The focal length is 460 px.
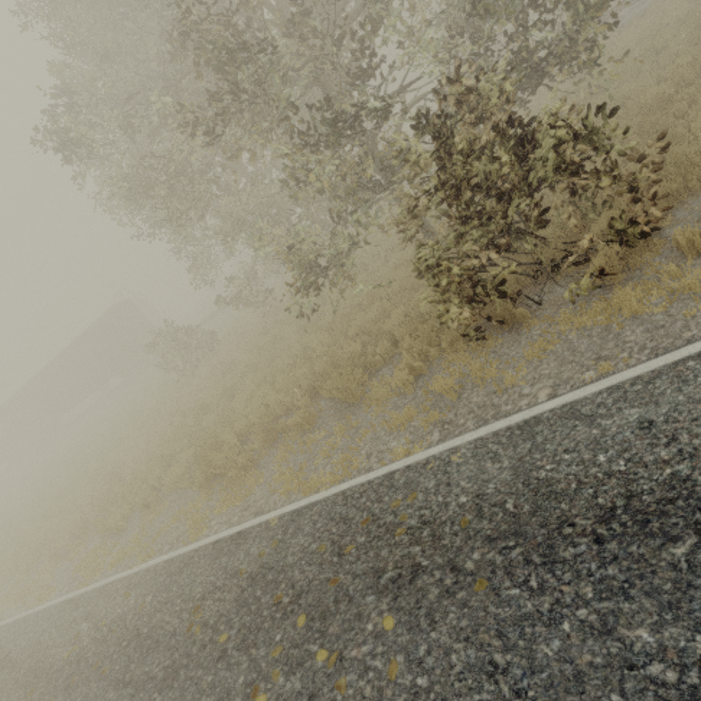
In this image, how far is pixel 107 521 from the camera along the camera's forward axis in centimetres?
1165

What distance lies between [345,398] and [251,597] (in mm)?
3761

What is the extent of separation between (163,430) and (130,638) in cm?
979

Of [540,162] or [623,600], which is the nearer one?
[623,600]

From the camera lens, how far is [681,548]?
328 cm

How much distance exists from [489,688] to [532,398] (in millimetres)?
3291

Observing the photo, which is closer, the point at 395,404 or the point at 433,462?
the point at 433,462

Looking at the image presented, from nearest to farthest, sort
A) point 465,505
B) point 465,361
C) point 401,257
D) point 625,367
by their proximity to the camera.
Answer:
point 465,505
point 625,367
point 465,361
point 401,257

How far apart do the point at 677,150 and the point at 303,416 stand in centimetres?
771

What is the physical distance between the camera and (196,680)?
5.15 m

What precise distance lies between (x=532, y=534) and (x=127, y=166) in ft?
41.3

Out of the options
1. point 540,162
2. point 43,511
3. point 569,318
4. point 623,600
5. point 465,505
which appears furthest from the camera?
point 43,511

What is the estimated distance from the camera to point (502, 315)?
24.3 ft

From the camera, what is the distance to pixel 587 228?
8006 millimetres

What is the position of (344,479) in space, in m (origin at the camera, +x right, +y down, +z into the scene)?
(-0.12, 1.96, 6.93)

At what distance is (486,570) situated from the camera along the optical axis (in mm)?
4050

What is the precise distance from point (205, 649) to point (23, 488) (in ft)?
101

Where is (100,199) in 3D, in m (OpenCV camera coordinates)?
(-8.51, -5.08, 15.28)

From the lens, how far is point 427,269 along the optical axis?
6.82m

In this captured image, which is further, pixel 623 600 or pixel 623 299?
pixel 623 299

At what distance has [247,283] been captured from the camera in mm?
18476

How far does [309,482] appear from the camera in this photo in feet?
24.2

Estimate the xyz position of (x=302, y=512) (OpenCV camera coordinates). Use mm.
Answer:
(-725, 2386, 6685)
